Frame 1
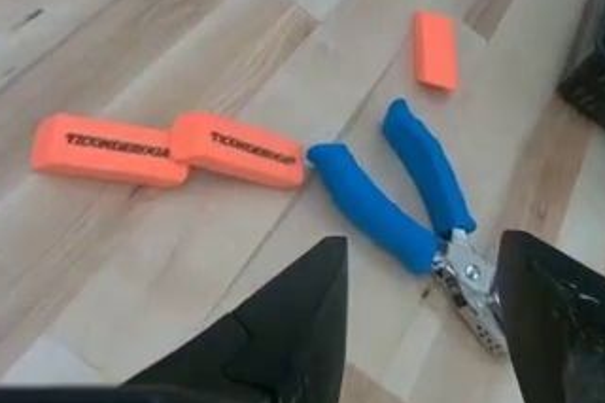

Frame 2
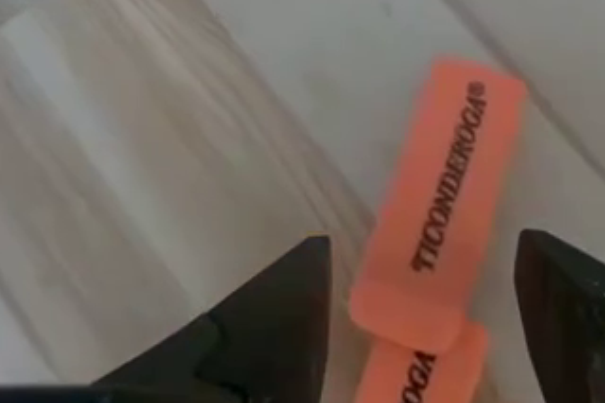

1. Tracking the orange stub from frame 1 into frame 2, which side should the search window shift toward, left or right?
right
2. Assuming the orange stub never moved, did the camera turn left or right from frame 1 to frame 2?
left
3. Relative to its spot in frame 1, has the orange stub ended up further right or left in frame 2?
right
